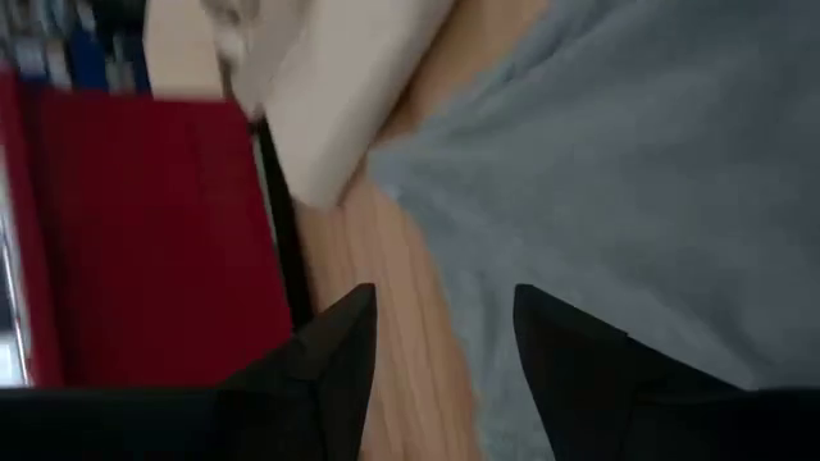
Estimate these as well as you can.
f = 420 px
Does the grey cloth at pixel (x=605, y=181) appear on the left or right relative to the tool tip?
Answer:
Right, no doubt.
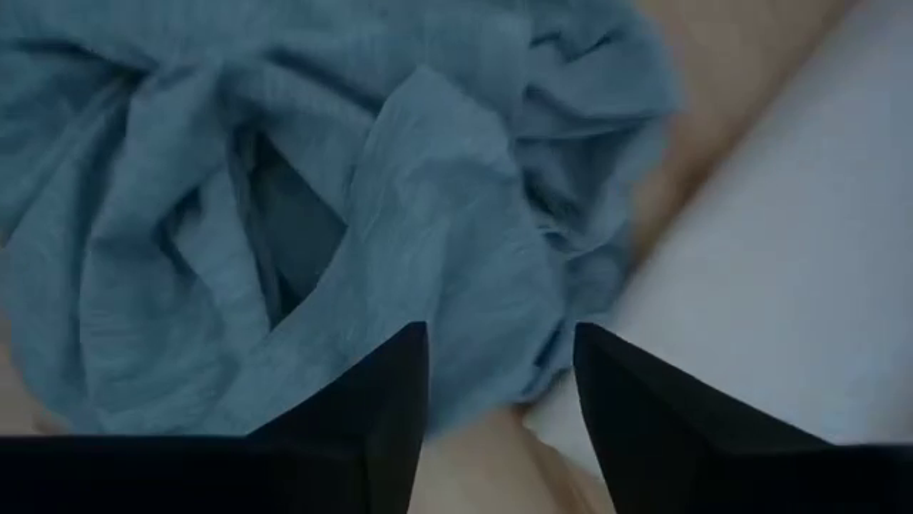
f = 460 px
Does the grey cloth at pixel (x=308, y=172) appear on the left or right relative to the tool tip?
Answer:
Left, no doubt.
